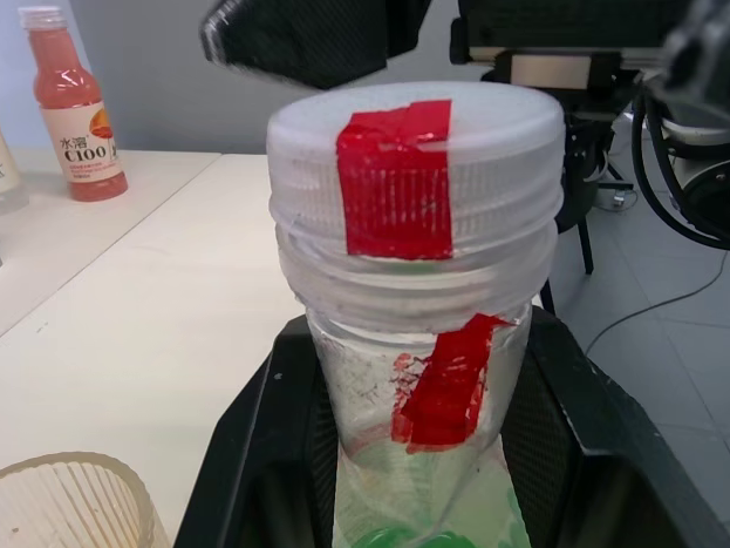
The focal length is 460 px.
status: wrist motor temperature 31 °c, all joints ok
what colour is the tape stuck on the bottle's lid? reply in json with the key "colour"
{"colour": "red"}
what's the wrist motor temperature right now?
the wrist motor is at 31 °c.
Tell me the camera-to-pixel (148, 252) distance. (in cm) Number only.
43.1
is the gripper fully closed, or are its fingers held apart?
its fingers are held apart, with a clear bottle between them.
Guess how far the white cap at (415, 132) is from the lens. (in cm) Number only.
5.3
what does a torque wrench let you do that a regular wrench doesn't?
it lets you tighten a bolt or nut to a specific torque.
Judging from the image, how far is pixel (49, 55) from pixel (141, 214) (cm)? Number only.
18.4
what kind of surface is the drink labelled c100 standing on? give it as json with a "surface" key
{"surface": "white tabletop"}
